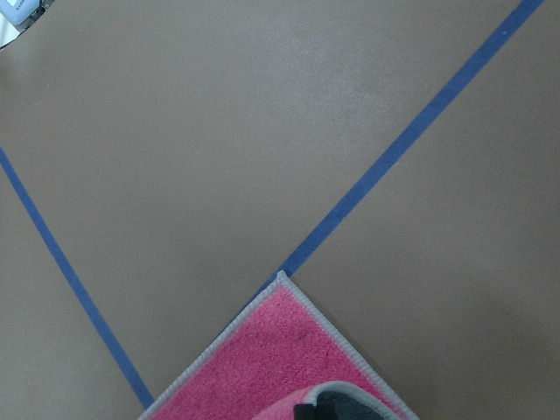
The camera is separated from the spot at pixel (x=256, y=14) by 32.7 cm.
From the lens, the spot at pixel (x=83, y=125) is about 37.7 cm away.
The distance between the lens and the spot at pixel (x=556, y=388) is 20.0 cm.
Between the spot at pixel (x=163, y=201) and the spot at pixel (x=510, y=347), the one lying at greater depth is the spot at pixel (x=163, y=201).
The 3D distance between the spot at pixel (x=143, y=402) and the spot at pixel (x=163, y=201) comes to 14.7 cm.
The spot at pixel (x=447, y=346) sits 22.2 cm from the camera.
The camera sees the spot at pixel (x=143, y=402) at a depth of 28.5 cm.
